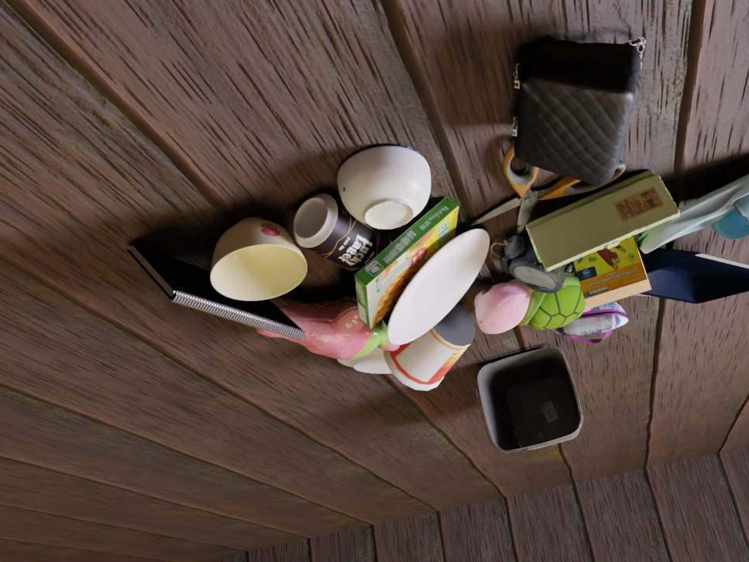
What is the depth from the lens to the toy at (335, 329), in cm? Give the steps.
Edge pixels: (263, 335), (384, 325)
Physical span across the view ≈ 18.9 cm
Span in pixels = √((384 - 263)² + (335 - 325)²) = 121 px
Focal length ≈ 720 px
Distance from the camera = focal length · physical span / span in pixels = 720 · 18.9 / 121 = 112.5 cm
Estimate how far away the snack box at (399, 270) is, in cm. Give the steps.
Edge pixels: (455, 202), (359, 315)
Physical span across the view ≈ 19.8 cm
Span in pixels = √((455 - 359)² + (315 - 202)²) = 148 px
Distance from the camera = focal length · physical span / span in pixels = 720 · 19.8 / 148 = 96.3 cm
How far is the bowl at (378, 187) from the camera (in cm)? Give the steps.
Edge pixels: (337, 187), (431, 187)
Physical span across the view ≈ 11.3 cm
Span in pixels = 431 - 337 = 94 px
Distance from the camera = focal length · physical span / span in pixels = 720 · 11.3 / 94 = 86.6 cm
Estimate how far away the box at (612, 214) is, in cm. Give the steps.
Edge pixels: (534, 251), (668, 191)
Physical span across the view ≈ 19.8 cm
Span in pixels = √((668 - 534)² + (251 - 191)²) = 147 px
Distance from the camera = focal length · physical span / span in pixels = 720 · 19.8 / 147 = 97.0 cm
